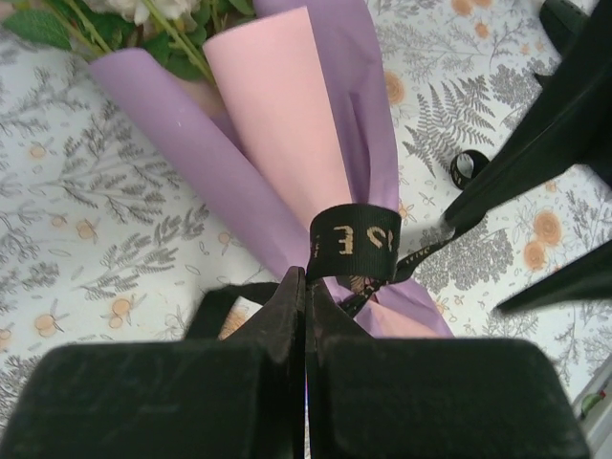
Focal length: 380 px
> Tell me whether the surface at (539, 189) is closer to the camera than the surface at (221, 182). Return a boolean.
false
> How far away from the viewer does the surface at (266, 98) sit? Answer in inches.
10 in
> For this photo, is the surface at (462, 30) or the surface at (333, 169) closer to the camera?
the surface at (333, 169)
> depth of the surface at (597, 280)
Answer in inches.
6 in
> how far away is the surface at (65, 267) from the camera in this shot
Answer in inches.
10 in
